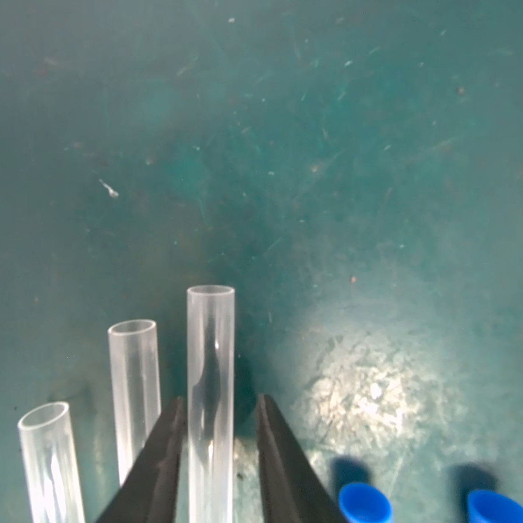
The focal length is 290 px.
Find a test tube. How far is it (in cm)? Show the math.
Pixel: (211, 300)
Endpoints: (188, 404), (232, 404)
Size in pixels = 232 - 188 = 44 px
Real size ~ 1.4 cm
Distance from the camera = focal length * real size / size in pixels = 290 * 1.4 / 44 = 9.2 cm
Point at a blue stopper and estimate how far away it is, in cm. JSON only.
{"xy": [492, 507], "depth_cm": 8.9}
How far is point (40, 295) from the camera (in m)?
0.100
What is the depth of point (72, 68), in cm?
9.4
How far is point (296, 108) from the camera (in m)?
0.089
